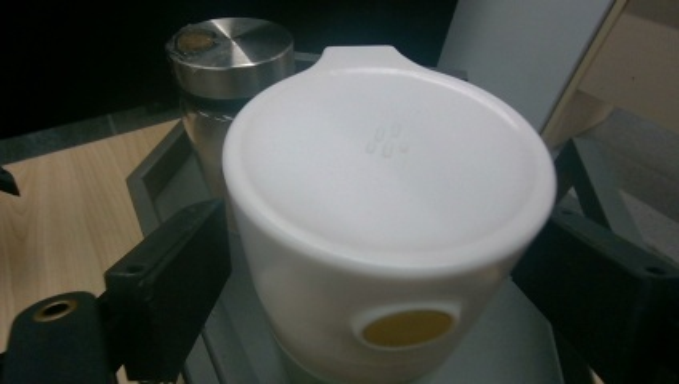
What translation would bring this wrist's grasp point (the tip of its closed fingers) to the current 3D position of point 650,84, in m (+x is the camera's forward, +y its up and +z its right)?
(0.905, 0.324, 0.908)

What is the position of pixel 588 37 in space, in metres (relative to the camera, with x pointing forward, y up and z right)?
(1.071, 0.479, 0.774)

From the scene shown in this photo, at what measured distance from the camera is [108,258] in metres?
0.328

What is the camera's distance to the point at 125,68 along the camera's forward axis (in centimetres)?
127.7

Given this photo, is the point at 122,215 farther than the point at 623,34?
No

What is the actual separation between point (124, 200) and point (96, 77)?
1.167m

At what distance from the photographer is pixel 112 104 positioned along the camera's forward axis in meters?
1.368

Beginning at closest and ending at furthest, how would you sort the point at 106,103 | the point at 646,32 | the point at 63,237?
the point at 63,237 < the point at 646,32 < the point at 106,103

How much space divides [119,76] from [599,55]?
5.398 feet

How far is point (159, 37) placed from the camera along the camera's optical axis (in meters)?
1.244

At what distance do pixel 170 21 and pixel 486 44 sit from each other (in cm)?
116.3

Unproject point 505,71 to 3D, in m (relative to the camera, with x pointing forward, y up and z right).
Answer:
(1.319, 0.459, 0.633)

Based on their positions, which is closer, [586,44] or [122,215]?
[122,215]

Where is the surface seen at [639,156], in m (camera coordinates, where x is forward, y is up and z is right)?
(1.481, 0.153, 1.290)

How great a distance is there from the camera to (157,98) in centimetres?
142.0

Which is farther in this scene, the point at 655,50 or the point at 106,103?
the point at 106,103

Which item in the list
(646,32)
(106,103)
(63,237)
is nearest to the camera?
(63,237)

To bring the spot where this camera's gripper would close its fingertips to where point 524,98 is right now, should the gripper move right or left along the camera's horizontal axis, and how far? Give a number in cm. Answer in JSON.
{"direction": "right", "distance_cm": 69.1}

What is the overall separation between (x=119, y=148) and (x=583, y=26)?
1294 millimetres

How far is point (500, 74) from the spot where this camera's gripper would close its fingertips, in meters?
1.447

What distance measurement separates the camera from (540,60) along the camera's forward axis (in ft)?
3.962

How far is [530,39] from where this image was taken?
1.202 metres

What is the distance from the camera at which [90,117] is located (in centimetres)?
136.1

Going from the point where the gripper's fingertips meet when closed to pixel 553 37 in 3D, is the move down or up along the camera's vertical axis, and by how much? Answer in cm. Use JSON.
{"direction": "up", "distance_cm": 51.8}

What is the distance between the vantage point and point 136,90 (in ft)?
4.472

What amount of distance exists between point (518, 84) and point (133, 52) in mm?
1421

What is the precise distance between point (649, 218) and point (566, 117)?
45.3 centimetres
